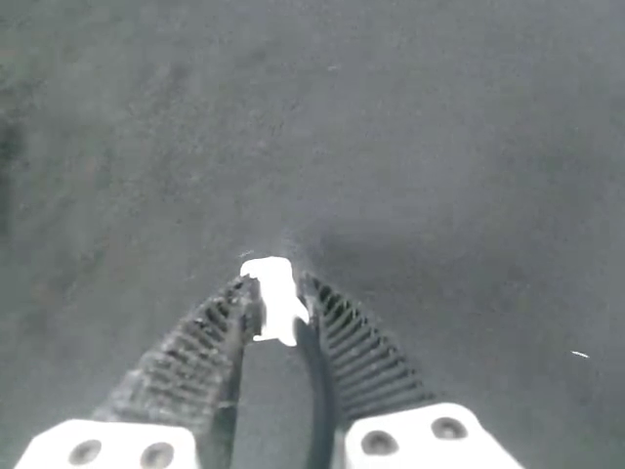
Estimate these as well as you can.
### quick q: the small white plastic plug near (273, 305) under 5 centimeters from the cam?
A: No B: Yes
A: No

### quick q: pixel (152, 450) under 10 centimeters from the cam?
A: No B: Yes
B: Yes

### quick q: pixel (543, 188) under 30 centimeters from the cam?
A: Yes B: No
A: Yes

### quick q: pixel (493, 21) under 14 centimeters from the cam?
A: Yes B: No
B: No

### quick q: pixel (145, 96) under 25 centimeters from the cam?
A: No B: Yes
B: Yes

